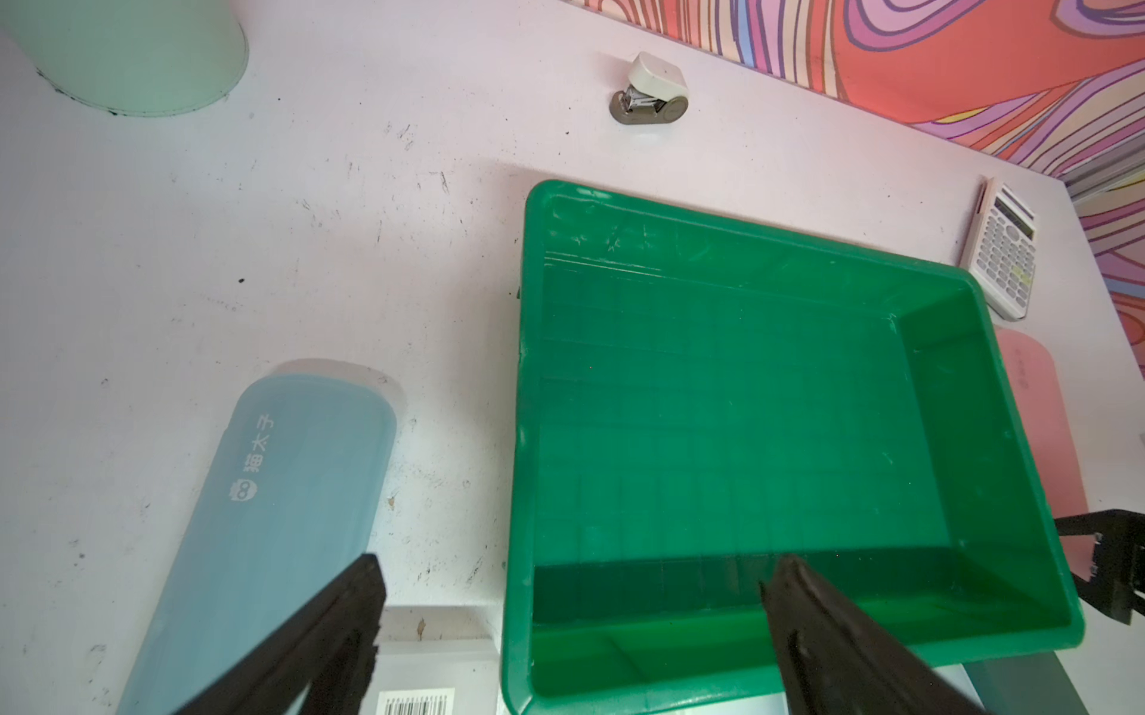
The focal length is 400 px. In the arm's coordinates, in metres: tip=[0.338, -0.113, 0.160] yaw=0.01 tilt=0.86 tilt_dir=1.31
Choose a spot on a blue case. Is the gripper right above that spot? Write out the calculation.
Blue case: pixel (280, 525)
Going straight down, the gripper lands at: (515, 545)
Error right in the image: about -0.105 m
Error up in the image: about 0.007 m
Image right, in the arm's axes = (cos(yaw), sin(yaw)) = (cos(0.01), sin(0.01)) = (1.000, 0.010)
Image up, in the arm's axes = (-sin(yaw), cos(yaw)) = (-0.010, 1.000)
Move = error right * image right + error up * image up = -0.105 * (1.000, 0.010) + 0.007 * (-0.010, 1.000) = (-0.105, 0.006) m
New position = tip + move = (0.338, -0.113) + (-0.105, 0.006) = (0.233, -0.107) m
Length of the move = sqrt((-0.105)^2 + 0.006^2) = 0.105 m
Lined up (within 0.02 m)? 0.105 >= 0.02, so no
